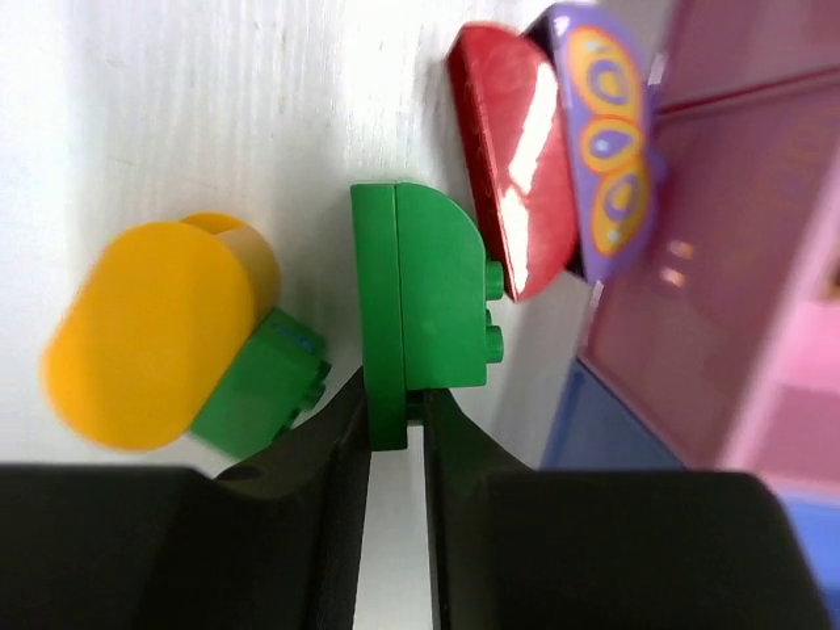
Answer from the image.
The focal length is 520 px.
Query: Say which is physically larger, the yellow oval lego @ [176, 294] or the green lego @ [272, 381].
Result: the yellow oval lego
Query: From this photo, how wide is the yellow oval lego @ [176, 294]?
Result: approx. 37 mm
Query: Do you know how wide the green lego @ [272, 381] is?
Result: approx. 21 mm
